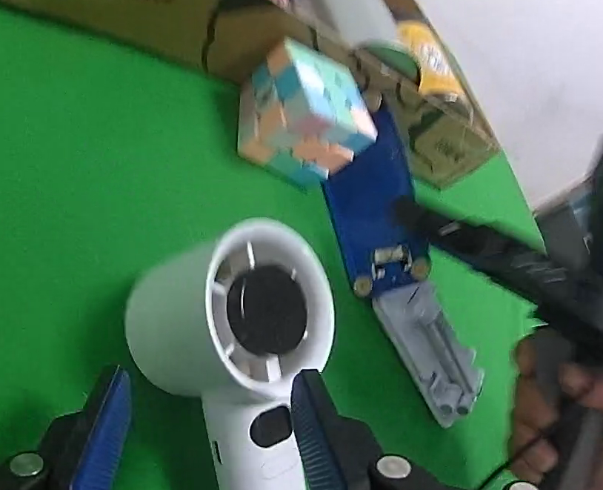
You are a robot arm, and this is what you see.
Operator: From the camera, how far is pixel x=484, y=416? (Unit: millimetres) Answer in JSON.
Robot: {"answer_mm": 352}
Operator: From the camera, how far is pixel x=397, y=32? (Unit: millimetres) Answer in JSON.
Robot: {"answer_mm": 311}
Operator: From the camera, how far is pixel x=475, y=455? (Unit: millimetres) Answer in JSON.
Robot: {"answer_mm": 322}
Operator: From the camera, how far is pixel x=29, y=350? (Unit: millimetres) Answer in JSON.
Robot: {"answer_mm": 138}
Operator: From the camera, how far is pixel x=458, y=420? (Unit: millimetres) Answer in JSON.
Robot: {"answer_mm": 320}
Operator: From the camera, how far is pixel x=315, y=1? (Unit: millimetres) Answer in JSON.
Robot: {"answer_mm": 320}
